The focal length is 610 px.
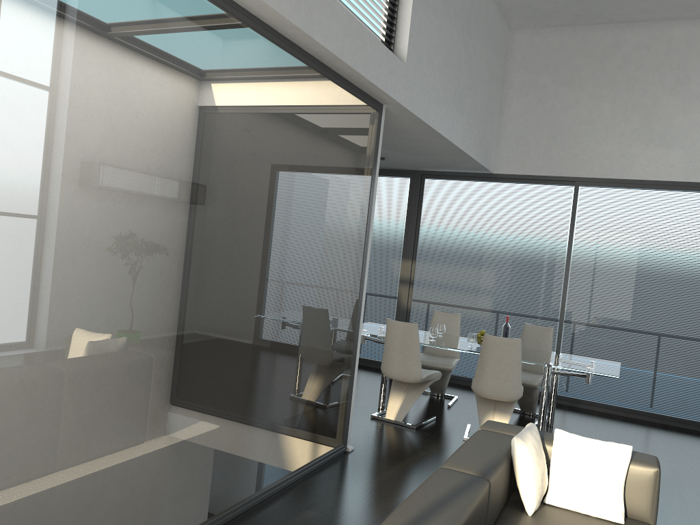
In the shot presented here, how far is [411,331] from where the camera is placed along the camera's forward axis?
551 centimetres

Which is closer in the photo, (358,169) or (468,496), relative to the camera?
(468,496)

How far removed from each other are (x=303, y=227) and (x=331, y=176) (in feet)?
1.52

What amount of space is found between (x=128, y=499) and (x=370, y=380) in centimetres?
492

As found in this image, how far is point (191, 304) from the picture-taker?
288cm

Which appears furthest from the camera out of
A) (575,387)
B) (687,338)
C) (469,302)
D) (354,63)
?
(469,302)

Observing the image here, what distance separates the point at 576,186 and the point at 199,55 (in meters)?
5.58

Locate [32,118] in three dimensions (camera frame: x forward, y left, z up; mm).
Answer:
(2045, 1071, 485)

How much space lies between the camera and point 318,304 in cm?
406

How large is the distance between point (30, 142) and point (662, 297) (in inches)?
261

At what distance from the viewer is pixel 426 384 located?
5799 mm

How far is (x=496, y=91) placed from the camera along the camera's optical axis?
7.30m

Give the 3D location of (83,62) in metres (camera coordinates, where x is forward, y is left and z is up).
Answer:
(2.20, 0.97, 0.73)

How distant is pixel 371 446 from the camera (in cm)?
491

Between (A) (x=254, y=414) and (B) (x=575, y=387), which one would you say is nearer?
(A) (x=254, y=414)

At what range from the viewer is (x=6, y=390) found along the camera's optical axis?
2.06m

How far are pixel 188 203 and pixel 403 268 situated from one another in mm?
5504

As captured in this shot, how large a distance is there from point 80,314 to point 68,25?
41.1 inches

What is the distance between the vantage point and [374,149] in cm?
461

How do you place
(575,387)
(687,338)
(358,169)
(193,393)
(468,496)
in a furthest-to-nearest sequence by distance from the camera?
1. (575,387)
2. (687,338)
3. (358,169)
4. (193,393)
5. (468,496)

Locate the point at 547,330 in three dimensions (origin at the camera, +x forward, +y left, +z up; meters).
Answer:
(6.48, -2.12, -0.73)

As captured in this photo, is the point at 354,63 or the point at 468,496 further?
the point at 354,63

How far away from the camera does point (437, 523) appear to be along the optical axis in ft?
6.81
